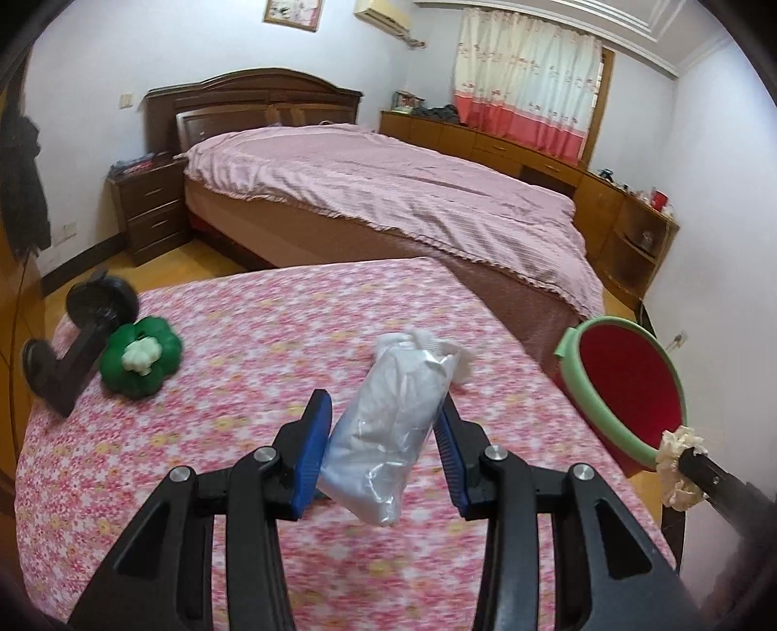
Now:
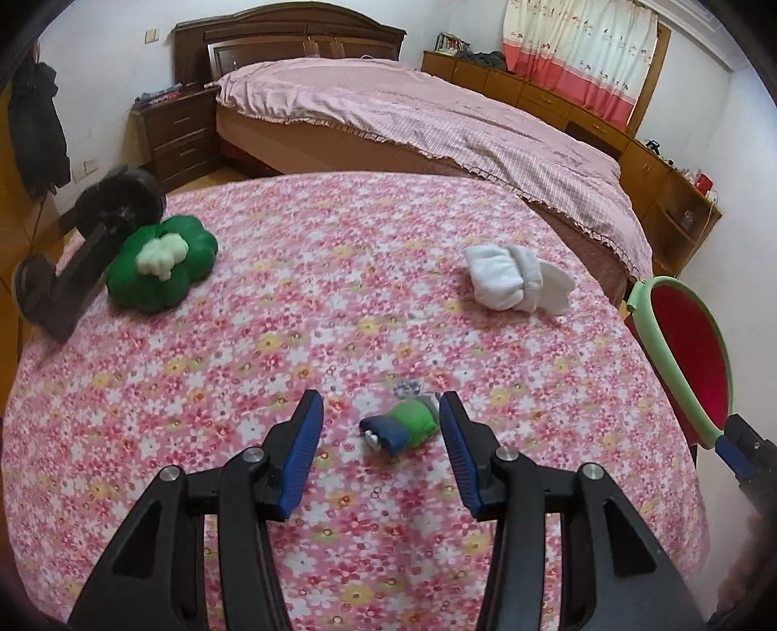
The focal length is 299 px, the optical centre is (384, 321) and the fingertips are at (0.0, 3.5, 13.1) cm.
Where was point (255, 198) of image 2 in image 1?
[212, 298]
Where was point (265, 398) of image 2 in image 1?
[222, 463]
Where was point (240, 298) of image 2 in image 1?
[202, 389]
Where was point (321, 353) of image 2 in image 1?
[260, 430]
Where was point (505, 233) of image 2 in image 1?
[425, 312]
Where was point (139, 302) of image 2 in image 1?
[126, 389]
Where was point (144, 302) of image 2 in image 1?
[130, 389]
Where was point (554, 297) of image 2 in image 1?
[457, 368]
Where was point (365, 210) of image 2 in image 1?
[300, 307]
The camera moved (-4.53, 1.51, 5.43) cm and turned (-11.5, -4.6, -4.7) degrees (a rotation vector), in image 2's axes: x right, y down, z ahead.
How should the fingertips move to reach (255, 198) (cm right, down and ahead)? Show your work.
In image 1: (212, 298)
Lens distortion: too large to triangulate
Estimated depth ≈ 25.0 cm
Right of the camera ≈ -12.4 cm
Down from the camera ≈ -11.8 cm
From the fingertips = (right, down, depth) - fingertips = (-12.4, -11.8, 25.0) - (0.0, 3.5, 13.1) = (-12.4, -15.3, 11.9) cm
Would closing now pinch that exact spot? no
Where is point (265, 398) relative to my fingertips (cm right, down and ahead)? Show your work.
In image 1: (222, 463)
Lens distortion: too large to triangulate
Estimated depth ≈ 14.0 cm
Right of the camera ≈ -6.1 cm
Down from the camera ≈ 4.0 cm
From the fingertips = (right, down, depth) - fingertips = (-6.1, 4.0, 14.0) - (0.0, 3.5, 13.1) = (-6.1, 0.5, 0.9) cm
Would closing now pinch that exact spot? no
